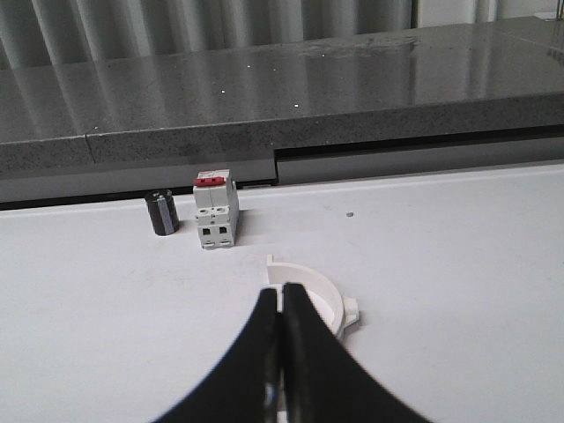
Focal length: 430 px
> By what amount is the spot at 239,25 deeper than the spot at 361,284 (millimetres)? Just the number.
660
> By what amount is the spot at 251,116 deeper than the spot at 91,343 (millimetres)? Just the number.
180
> By what amount is the spot at 458,25 deeper than the spot at 205,364 (millimetres)? Just the number.
674
> i need the depth for the spot at 189,223
Report lengths in millimetres. Just the number.
520
